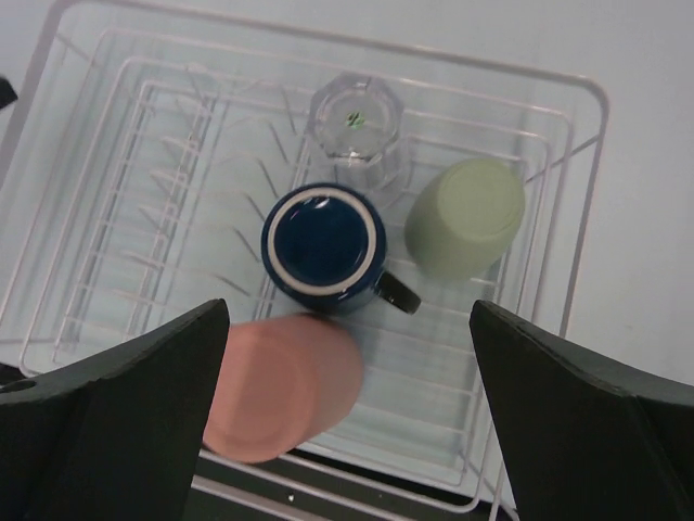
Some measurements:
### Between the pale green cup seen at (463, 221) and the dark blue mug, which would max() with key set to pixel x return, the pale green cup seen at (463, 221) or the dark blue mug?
The pale green cup.

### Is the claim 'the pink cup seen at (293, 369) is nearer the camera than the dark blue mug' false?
No.

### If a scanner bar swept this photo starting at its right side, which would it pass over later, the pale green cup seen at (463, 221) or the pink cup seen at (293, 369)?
The pink cup.

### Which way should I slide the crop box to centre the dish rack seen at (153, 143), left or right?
Left.

